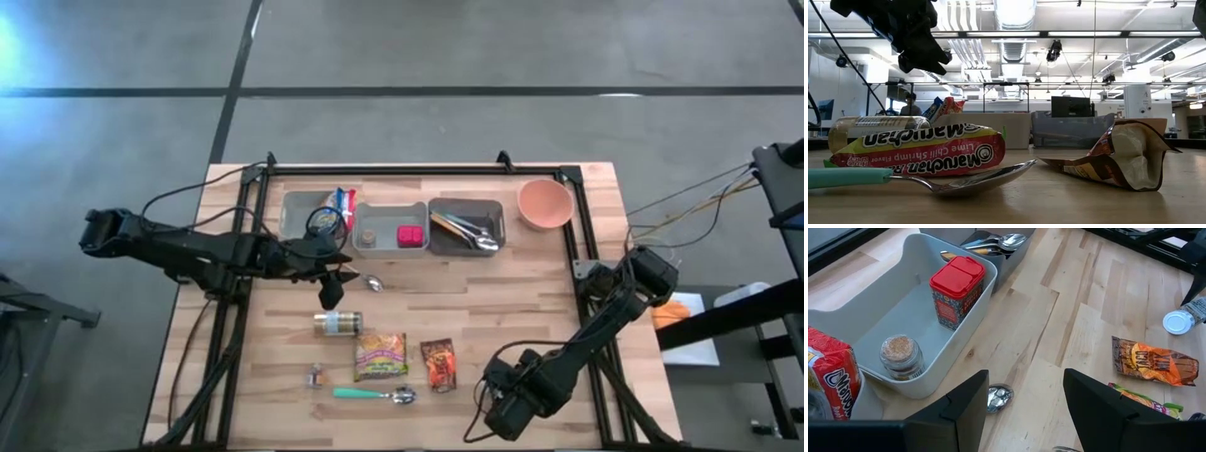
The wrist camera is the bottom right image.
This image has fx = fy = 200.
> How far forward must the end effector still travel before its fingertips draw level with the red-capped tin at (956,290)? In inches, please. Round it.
about 6 in
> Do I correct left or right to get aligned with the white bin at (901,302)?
left
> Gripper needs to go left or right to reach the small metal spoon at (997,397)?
left
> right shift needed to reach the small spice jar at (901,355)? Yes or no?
no
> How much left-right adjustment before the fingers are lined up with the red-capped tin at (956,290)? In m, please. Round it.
0.07 m to the left
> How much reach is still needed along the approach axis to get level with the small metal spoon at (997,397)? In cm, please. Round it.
about 12 cm
